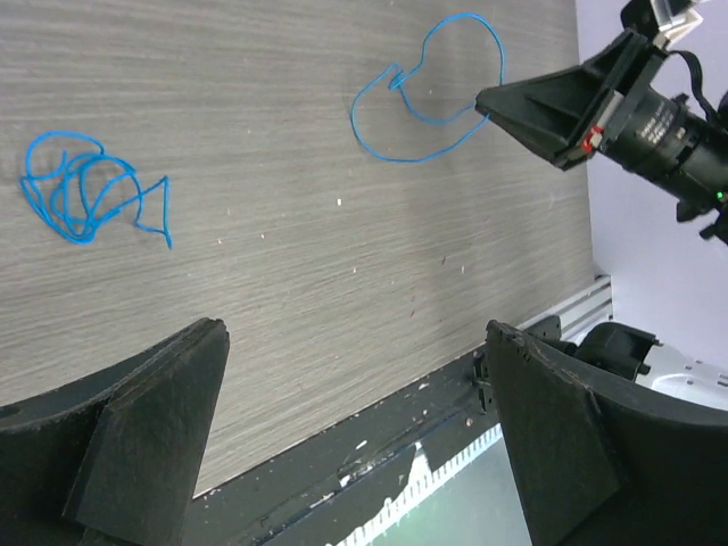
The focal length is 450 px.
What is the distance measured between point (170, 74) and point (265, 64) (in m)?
0.075

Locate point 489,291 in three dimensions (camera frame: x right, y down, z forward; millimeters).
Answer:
(151, 20, 541)

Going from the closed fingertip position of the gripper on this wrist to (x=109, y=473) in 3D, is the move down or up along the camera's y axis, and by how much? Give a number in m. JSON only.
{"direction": "down", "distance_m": 0.017}

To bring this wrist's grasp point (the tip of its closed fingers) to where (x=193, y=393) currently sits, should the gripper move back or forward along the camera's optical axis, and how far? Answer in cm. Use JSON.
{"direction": "back", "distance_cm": 3.0}

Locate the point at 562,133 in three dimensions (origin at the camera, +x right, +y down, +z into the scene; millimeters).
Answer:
(153, -110, 343)

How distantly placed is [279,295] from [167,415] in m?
0.249

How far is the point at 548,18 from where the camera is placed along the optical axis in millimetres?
623

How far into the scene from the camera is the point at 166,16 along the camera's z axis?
290 millimetres

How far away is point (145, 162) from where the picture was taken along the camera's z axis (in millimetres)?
284

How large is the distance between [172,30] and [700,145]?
0.381 m

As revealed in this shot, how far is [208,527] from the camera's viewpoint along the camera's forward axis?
1.040 feet

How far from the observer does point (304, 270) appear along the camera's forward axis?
1.200 feet

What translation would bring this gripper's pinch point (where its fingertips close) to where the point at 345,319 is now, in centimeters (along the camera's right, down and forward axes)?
(-1.4, 2.0, 24.6)

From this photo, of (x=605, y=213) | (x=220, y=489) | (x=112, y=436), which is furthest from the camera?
(x=605, y=213)

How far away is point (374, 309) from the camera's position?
41.8cm

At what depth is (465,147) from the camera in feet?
1.651

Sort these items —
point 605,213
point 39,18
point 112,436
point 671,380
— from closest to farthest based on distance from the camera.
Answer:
1. point 112,436
2. point 39,18
3. point 671,380
4. point 605,213

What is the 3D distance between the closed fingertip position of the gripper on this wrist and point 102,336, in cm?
20.0

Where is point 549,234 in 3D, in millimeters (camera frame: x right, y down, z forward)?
(264, -58, 637)

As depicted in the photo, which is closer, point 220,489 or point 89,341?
point 89,341

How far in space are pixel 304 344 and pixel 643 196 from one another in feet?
2.040

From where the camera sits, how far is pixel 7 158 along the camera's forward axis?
239mm

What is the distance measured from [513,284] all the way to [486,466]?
228 millimetres

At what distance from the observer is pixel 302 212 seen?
0.364 m

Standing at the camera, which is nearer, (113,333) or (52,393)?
(52,393)

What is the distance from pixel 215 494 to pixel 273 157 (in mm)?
253
